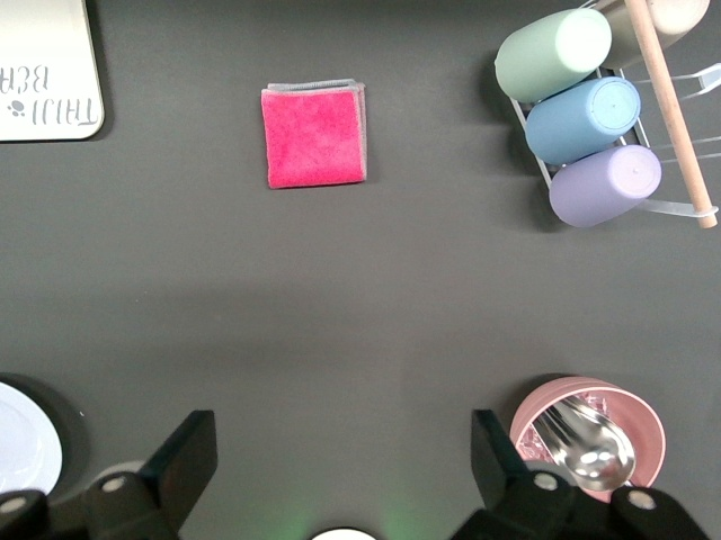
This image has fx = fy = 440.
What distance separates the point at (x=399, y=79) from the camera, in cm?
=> 52.5 cm.
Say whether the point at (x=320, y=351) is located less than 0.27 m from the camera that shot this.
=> No.
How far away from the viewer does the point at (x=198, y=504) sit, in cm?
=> 67.0 cm.
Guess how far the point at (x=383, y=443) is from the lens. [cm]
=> 64.7 cm.
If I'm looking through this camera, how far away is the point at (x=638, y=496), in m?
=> 0.097 m.
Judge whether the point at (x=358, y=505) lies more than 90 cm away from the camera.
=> No.
